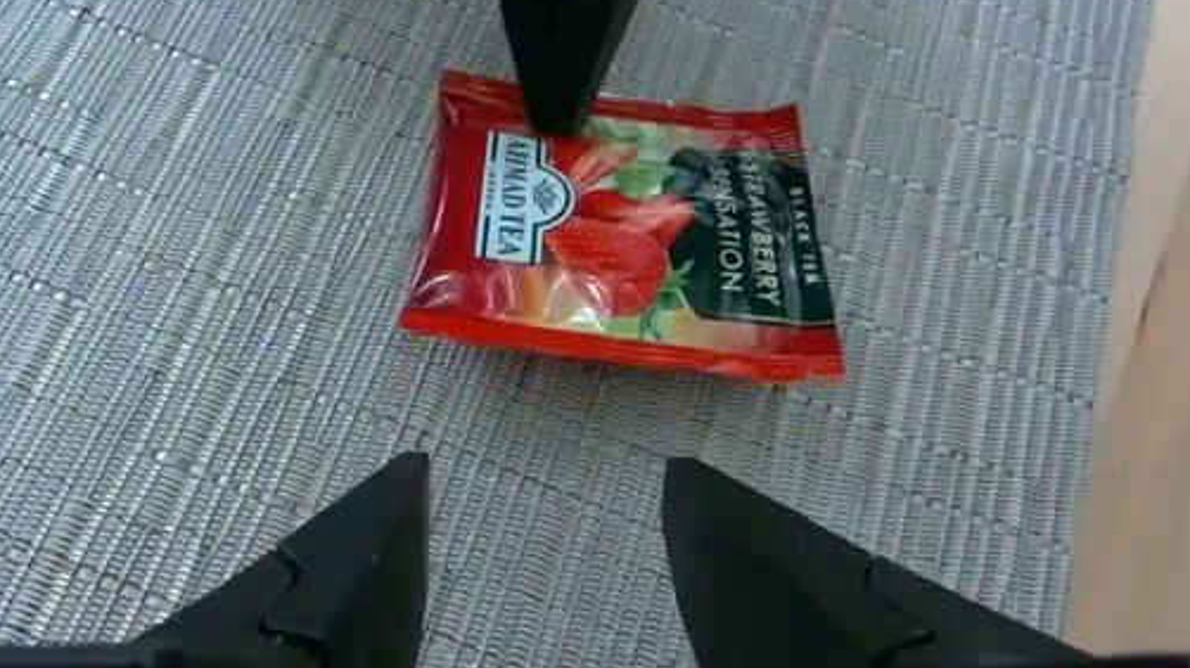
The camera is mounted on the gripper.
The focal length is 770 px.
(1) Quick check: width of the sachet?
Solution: 76 mm
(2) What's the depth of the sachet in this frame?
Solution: 144 mm
